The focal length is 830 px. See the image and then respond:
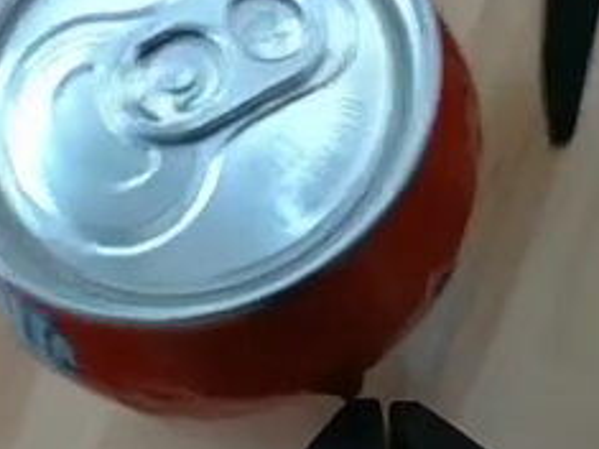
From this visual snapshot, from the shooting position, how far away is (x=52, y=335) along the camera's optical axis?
0.290 ft

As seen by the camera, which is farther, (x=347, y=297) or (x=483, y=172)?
(x=483, y=172)

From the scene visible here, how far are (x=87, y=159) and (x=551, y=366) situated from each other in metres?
0.140

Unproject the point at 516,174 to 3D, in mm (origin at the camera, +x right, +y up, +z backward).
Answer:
(55, 12, -212)

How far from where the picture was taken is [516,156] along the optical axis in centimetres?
21.4

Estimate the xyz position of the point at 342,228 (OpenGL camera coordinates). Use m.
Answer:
(0.004, 0.000, -0.083)

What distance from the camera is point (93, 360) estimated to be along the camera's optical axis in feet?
0.294

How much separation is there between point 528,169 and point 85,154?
14.7 cm

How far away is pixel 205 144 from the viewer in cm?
8.8

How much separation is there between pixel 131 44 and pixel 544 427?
0.140m

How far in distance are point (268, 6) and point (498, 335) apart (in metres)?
0.128

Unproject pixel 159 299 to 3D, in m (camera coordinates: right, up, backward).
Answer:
(-0.014, -0.008, -0.082)

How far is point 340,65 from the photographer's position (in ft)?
0.295

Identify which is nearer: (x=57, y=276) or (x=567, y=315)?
(x=57, y=276)

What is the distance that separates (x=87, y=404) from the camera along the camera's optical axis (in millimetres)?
203

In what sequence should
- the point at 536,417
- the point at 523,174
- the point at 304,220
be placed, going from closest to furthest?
the point at 304,220 → the point at 536,417 → the point at 523,174

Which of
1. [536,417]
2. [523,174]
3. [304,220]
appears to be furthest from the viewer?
[523,174]

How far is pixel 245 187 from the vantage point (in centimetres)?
8.6

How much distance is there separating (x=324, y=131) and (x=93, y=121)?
0.025 metres

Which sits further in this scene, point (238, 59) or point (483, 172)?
point (483, 172)

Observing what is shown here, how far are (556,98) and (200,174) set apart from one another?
73 millimetres

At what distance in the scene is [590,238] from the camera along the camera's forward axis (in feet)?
0.670

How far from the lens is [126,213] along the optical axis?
8.6cm
